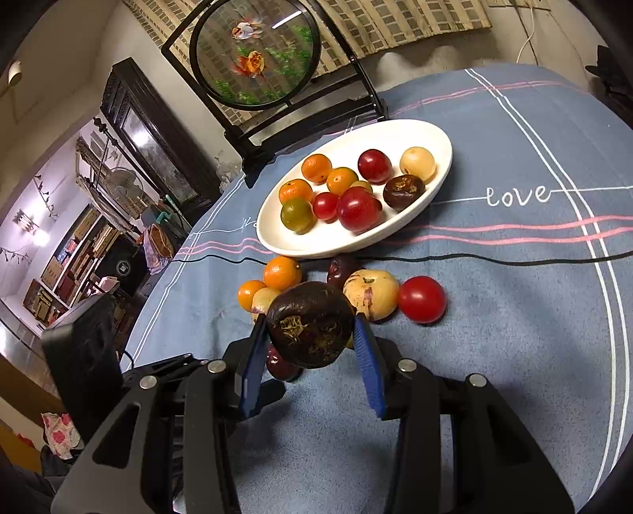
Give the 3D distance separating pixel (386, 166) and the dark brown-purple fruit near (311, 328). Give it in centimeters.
about 20.9 cm
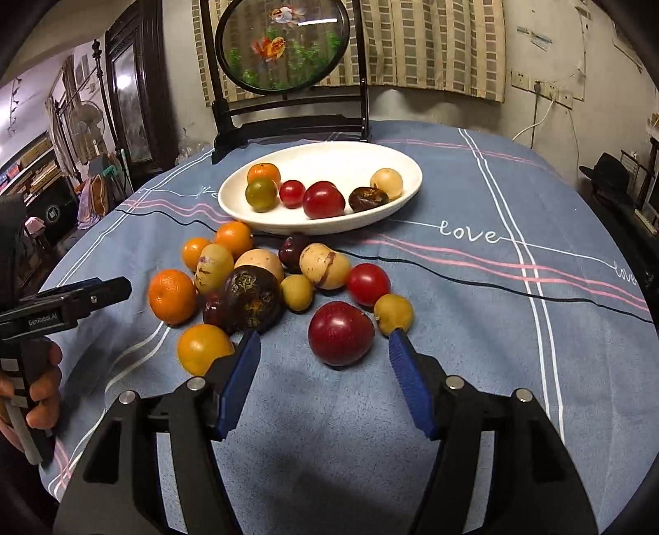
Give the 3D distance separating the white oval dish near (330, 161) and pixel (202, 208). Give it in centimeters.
about 20.7 cm
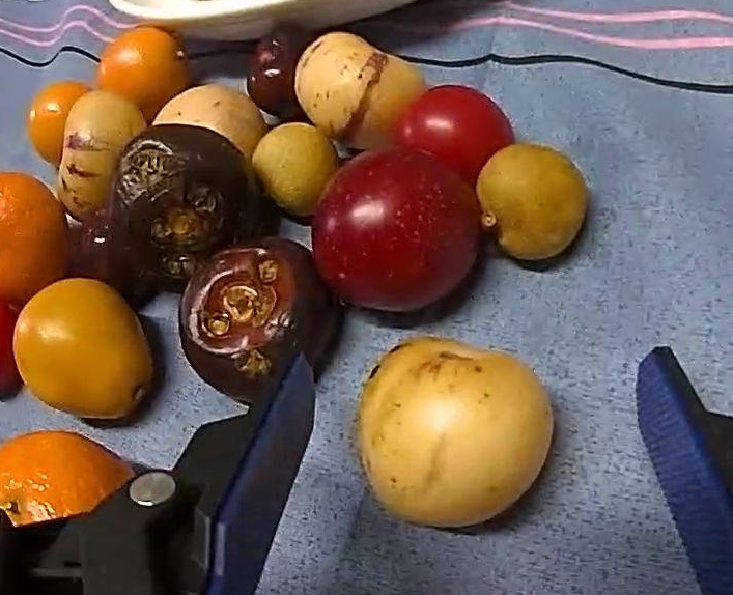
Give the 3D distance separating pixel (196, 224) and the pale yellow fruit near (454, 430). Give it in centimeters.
about 9.4 cm
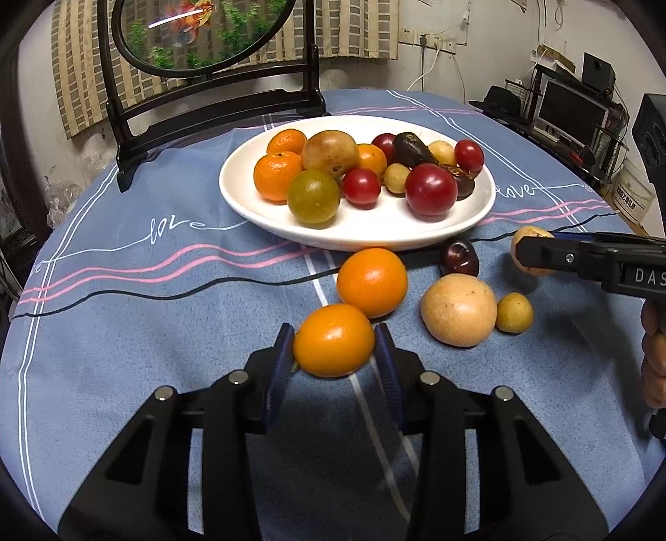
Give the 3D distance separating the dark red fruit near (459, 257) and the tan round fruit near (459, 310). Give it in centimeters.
about 4.5 cm
